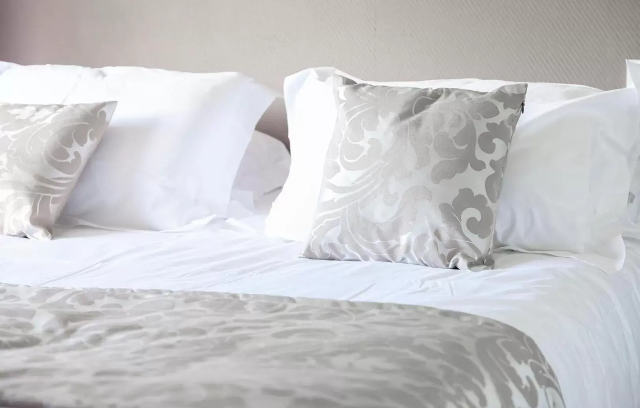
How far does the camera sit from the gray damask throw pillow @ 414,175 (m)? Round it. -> 2.1 m
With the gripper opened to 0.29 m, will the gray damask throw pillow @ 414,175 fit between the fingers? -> no
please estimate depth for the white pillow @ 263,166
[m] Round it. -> 2.7 m
